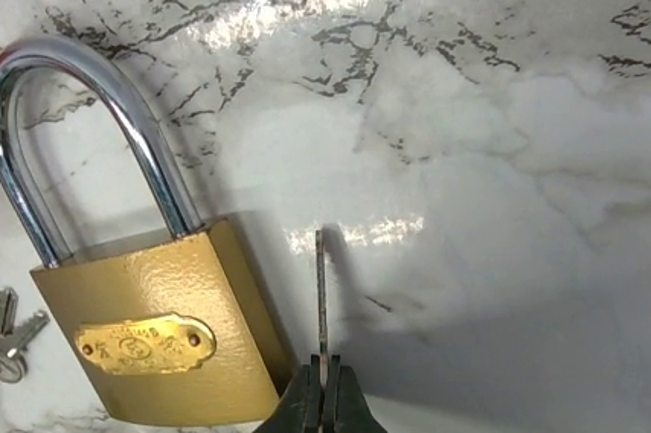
I'm curious how long the brass padlock near <163, 319> is.
around 10.2 centimeters
Say which is more distant from the camera: the brass padlock near <163, 319> or the key near <2, 325>.
the key
